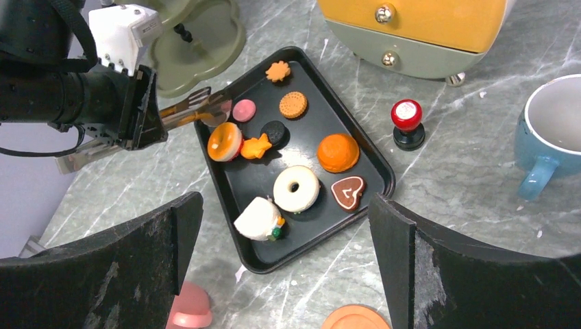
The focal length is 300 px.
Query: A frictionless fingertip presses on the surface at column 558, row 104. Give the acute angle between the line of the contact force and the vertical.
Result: About 73 deg.
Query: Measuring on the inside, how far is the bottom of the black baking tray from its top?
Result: About 0.023 m.
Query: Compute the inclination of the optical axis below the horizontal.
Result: About 58 deg.
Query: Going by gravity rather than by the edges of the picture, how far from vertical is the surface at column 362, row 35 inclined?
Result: About 0 deg.
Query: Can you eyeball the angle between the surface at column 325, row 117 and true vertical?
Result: About 90 deg.
